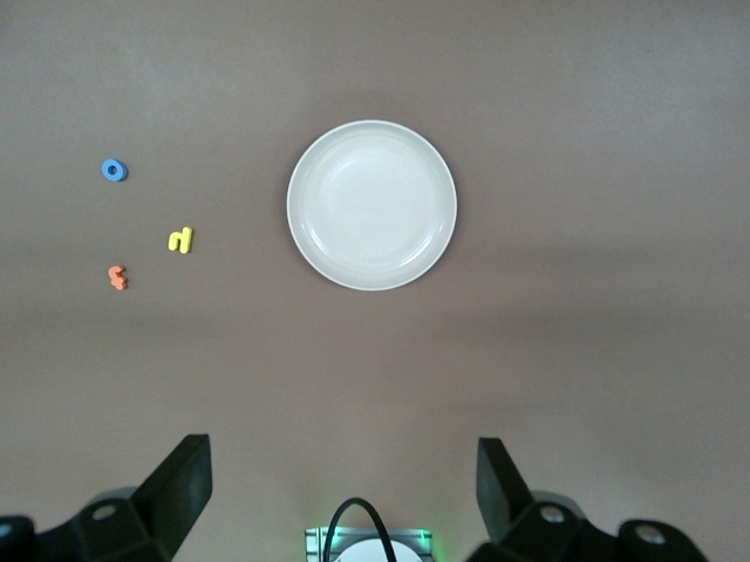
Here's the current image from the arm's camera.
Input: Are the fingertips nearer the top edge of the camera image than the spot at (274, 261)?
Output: No.
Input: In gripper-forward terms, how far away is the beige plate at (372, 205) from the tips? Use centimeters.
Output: 39.9 cm more.
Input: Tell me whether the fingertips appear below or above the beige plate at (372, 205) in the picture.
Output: In the picture, the fingertips are below the beige plate at (372, 205).
